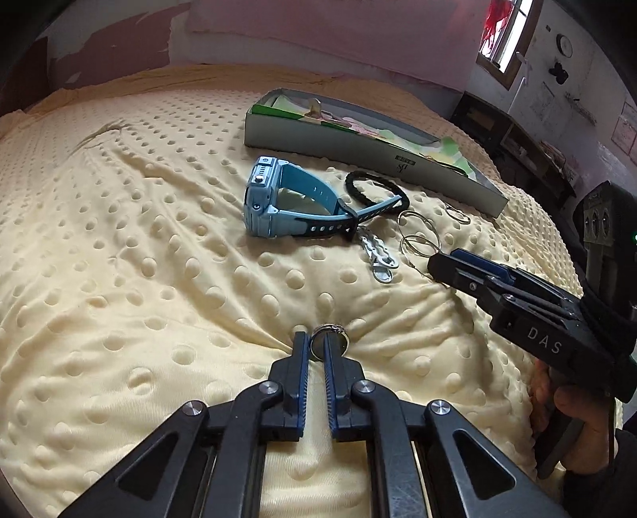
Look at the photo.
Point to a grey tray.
358,147
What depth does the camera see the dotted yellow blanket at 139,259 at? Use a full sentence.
The camera sees the dotted yellow blanket at 139,259 at a depth of 11.6 cm.
